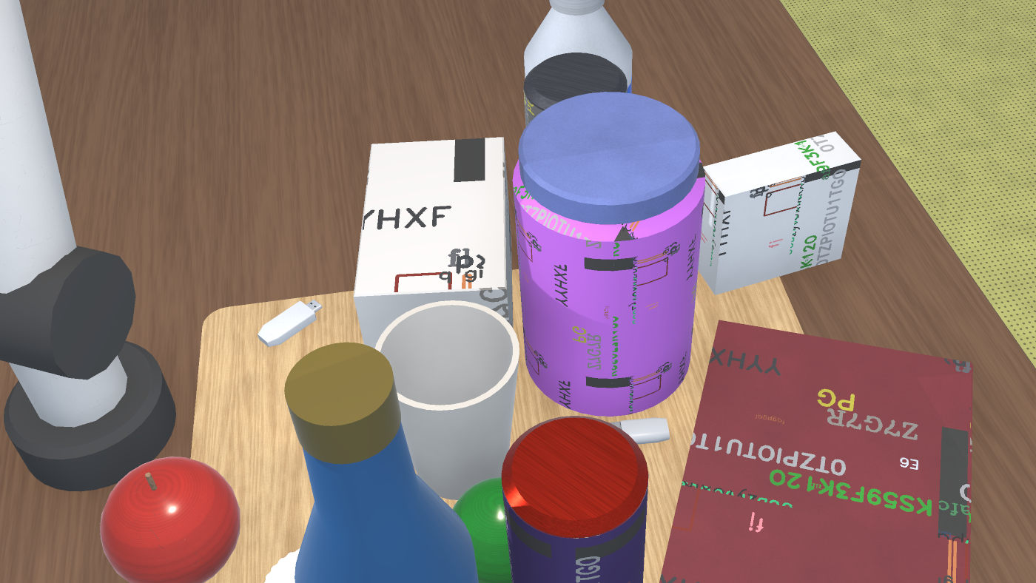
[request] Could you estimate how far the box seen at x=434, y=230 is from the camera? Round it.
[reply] 59 centimeters
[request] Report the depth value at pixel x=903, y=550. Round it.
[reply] 51 centimeters
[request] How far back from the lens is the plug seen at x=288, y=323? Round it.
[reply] 64 centimeters
